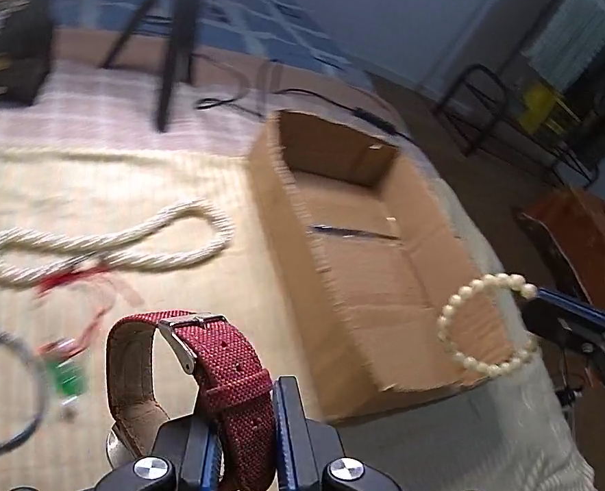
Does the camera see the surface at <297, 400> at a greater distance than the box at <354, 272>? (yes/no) No
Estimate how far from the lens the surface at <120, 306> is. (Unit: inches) 10 inches
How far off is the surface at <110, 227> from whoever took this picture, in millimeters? 278 millimeters
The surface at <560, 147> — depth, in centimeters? 218 centimeters
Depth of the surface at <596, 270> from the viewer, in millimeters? 1398 millimeters
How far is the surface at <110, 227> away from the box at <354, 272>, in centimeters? 21 centimeters
